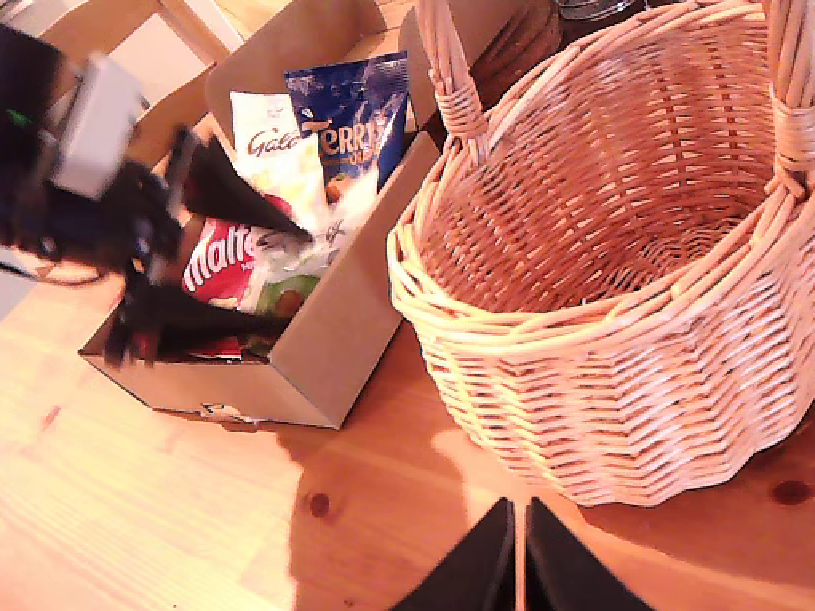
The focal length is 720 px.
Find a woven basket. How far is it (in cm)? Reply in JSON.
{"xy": [675, 367], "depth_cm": 24.3}
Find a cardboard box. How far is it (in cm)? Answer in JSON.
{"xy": [329, 333], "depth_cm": 43.2}
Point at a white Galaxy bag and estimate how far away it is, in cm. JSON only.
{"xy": [274, 149], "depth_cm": 54.0}
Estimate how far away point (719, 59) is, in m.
0.343
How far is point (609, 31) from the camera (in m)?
0.343
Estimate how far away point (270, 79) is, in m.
0.637
